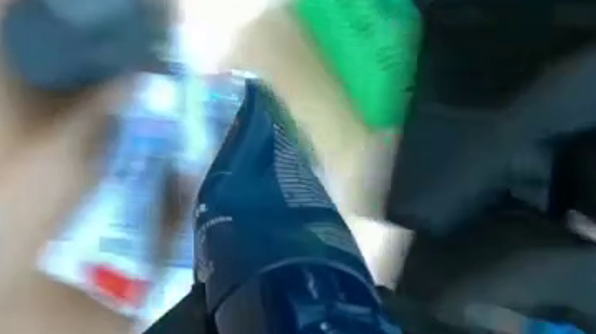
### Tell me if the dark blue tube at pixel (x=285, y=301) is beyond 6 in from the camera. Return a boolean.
False

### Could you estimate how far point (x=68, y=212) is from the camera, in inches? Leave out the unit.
6.9

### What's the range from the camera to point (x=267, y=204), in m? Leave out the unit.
0.095

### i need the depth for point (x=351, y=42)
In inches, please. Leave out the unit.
16.6

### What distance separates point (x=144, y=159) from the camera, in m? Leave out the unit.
0.185

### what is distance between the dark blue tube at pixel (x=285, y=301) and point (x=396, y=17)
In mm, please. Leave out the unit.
379

